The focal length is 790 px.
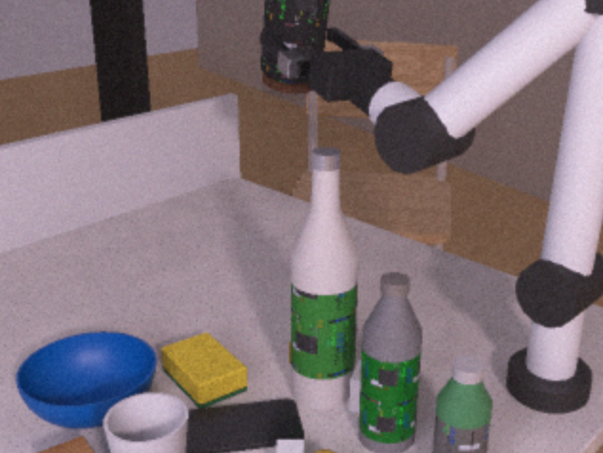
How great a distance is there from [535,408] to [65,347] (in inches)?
21.94

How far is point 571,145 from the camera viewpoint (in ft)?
2.617

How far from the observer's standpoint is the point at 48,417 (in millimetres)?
851

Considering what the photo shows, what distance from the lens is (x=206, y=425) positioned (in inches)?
34.70

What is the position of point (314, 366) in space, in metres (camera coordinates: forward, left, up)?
(0.897, -0.016, -0.158)

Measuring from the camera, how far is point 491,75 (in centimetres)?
78.0

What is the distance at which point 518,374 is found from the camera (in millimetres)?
917

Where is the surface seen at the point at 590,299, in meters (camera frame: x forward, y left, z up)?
(0.860, -0.323, -0.082)

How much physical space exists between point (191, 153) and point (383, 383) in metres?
0.833

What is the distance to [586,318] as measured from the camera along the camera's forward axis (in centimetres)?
110.1

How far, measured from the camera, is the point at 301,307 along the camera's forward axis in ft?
2.873

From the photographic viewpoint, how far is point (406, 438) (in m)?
0.842
